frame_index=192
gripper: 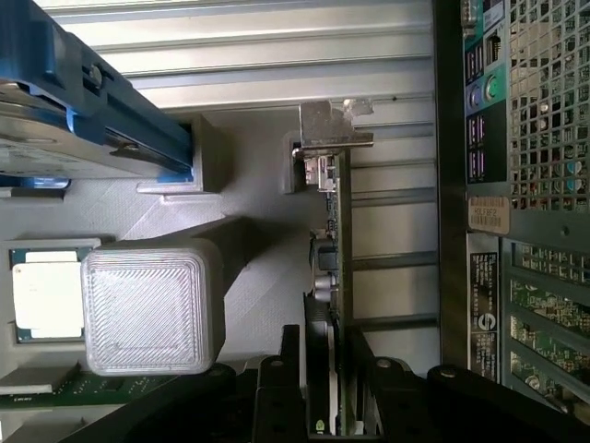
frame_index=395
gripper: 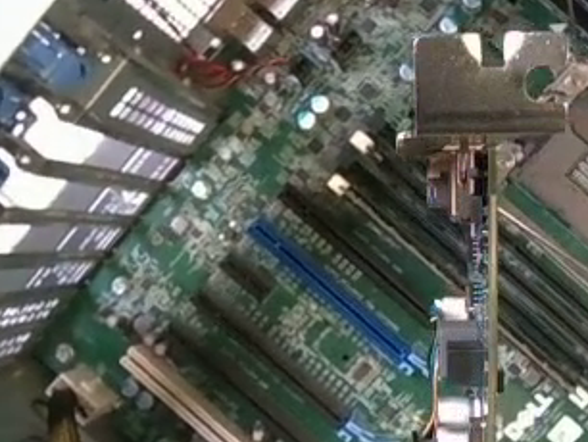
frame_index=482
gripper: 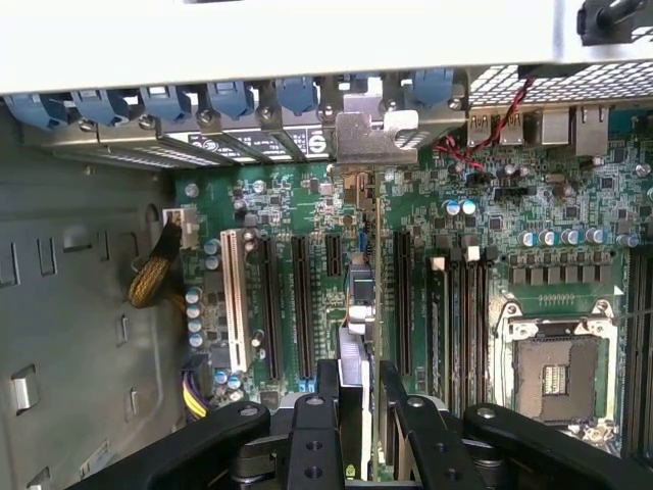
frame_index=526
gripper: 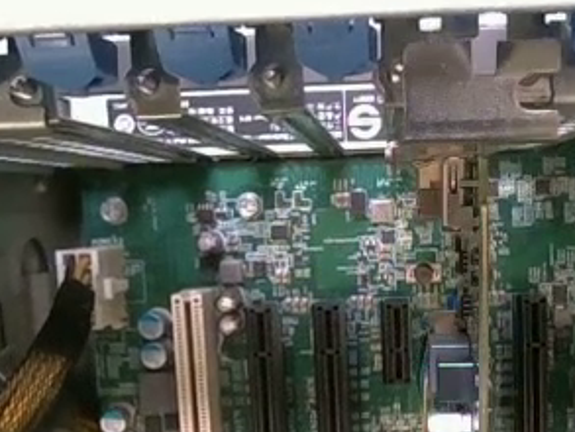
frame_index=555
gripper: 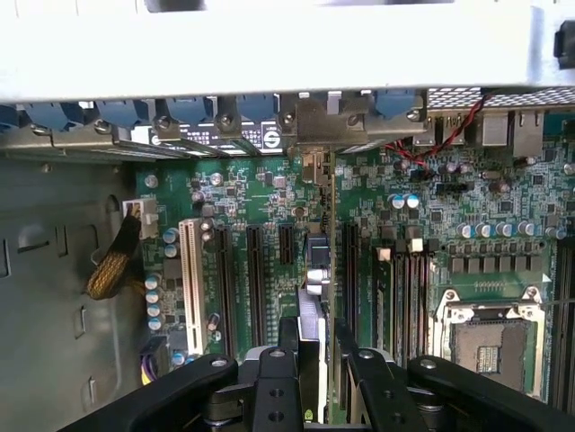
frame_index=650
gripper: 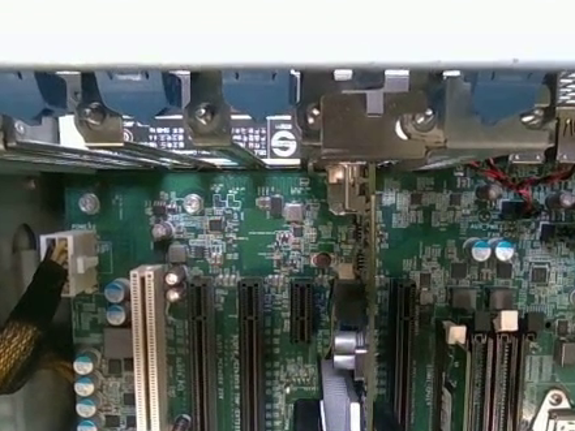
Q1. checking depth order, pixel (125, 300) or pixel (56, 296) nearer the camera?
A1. Pixel (56, 296)

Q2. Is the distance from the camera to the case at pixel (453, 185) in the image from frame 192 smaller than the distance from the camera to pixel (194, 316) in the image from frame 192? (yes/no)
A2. No

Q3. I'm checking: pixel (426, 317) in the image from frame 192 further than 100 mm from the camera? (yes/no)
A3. Yes

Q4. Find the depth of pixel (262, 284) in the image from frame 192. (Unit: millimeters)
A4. 215 mm

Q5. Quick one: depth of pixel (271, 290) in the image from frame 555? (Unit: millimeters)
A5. 235 mm

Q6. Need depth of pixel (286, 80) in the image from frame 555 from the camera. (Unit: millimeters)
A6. 73 mm

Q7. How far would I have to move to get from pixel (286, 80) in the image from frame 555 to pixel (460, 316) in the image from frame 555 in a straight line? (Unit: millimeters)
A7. 216 mm

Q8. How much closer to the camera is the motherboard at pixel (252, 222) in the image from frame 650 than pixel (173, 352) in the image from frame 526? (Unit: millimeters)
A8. 32 mm

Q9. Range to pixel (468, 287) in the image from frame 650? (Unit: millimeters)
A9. 206 mm

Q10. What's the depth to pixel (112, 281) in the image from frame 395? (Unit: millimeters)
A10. 362 mm

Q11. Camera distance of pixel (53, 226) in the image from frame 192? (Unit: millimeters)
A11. 214 mm

